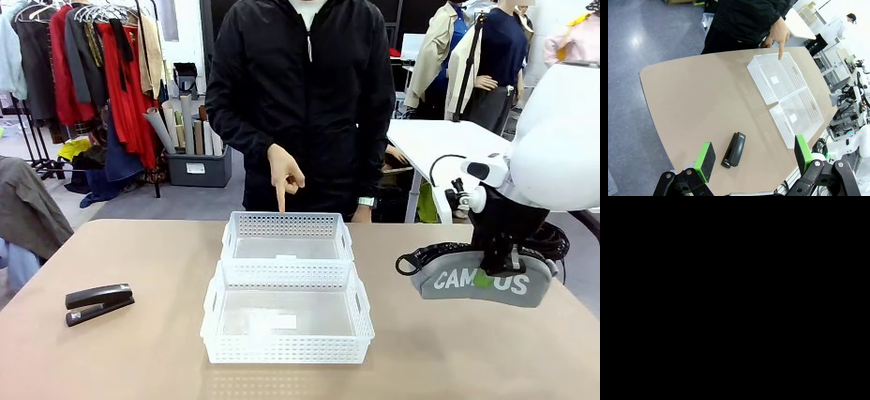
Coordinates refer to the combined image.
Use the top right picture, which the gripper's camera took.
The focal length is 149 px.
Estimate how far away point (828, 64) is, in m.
3.18
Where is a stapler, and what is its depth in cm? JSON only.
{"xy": [734, 149], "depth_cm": 42.6}
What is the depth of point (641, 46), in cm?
128.6
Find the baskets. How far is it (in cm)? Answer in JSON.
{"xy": [761, 79], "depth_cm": 59.5}
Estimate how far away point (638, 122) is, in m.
1.06
